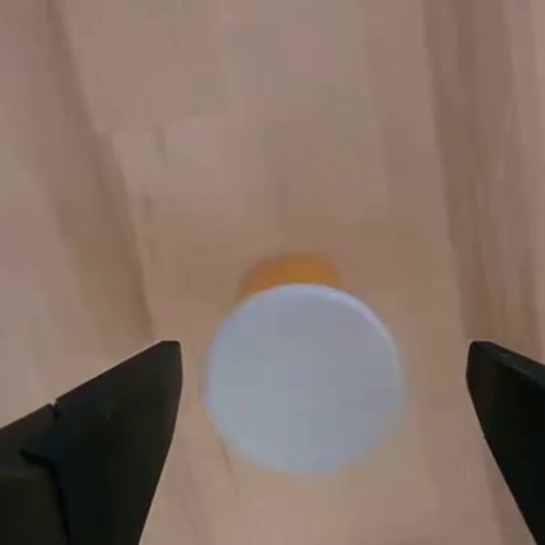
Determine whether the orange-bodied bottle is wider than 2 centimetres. Yes.
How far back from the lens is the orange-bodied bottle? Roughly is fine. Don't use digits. Eleven centimetres.
